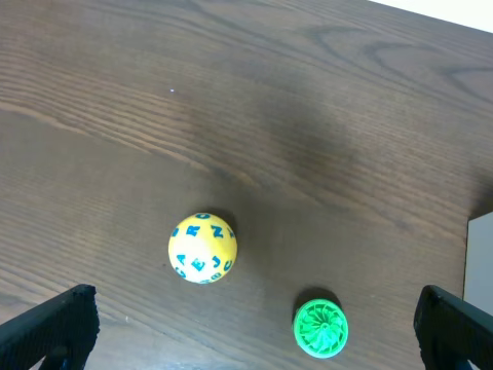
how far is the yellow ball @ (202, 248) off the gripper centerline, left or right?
43 millimeters to the left, roughly.

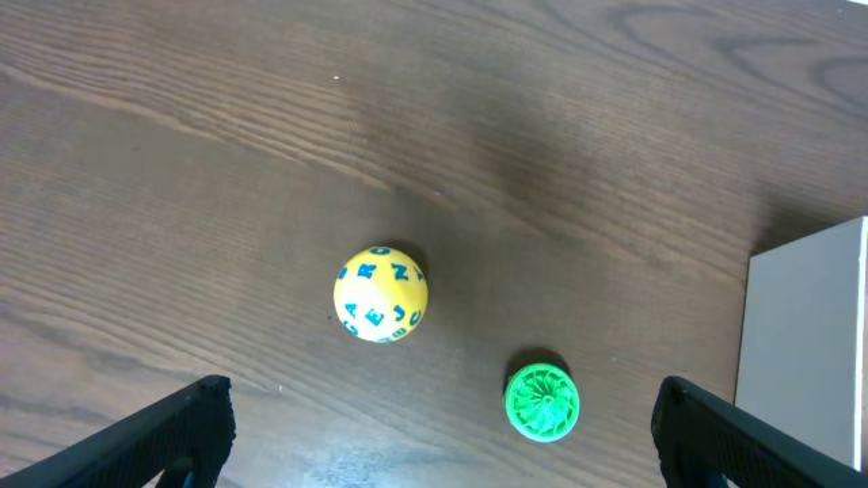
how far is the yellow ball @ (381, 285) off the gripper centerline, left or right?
36 millimeters to the left, roughly.

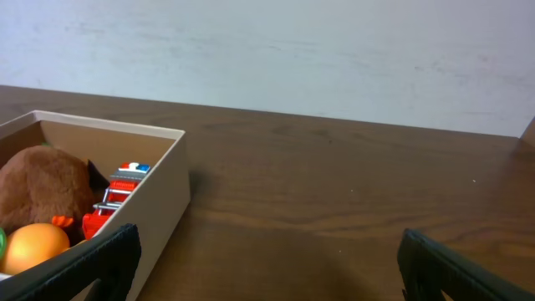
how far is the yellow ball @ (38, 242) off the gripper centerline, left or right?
182 millimeters to the left, roughly.

